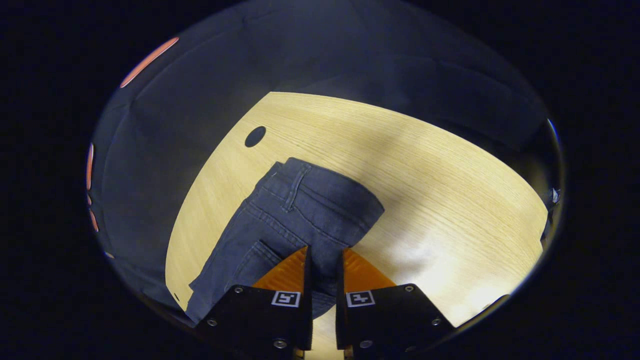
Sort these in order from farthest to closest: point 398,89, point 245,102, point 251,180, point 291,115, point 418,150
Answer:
point 398,89, point 245,102, point 291,115, point 251,180, point 418,150

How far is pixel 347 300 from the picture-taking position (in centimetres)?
6.1

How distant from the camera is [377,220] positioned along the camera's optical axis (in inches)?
5.97

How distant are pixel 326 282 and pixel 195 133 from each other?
0.40 meters

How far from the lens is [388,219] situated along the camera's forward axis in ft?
0.48

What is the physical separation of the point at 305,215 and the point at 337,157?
91 millimetres

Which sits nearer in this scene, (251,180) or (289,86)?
(251,180)

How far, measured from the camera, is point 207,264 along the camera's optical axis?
199 mm

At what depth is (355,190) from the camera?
0.544 ft

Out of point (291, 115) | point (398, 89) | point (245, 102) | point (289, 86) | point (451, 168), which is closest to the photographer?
point (451, 168)

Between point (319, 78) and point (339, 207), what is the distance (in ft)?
1.51

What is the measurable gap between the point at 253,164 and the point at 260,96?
24.0 centimetres

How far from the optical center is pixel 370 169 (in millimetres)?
178

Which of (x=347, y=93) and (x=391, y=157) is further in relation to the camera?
(x=347, y=93)

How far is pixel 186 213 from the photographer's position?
0.30 metres

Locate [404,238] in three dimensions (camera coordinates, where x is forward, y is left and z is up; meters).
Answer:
(0.134, -0.081, -0.060)

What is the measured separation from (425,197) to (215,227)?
31.9cm

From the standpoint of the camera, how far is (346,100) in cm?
24.7

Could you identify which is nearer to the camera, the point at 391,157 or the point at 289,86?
the point at 391,157

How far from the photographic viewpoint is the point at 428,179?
0.483ft

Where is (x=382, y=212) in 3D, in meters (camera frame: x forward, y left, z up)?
(0.153, -0.062, -0.032)

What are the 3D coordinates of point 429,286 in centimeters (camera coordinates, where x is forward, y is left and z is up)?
(9.9, -10.7, -11.5)

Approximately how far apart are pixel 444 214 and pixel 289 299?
0.16 metres
